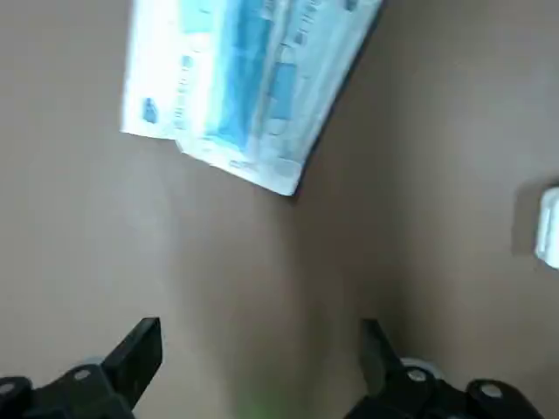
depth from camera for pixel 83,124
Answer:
14.5 in
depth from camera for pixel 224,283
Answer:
18.3 in
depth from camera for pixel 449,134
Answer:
16.2 in
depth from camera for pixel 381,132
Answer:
15.9 in
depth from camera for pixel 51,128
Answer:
14.5 in
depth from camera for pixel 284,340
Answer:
20.2 in
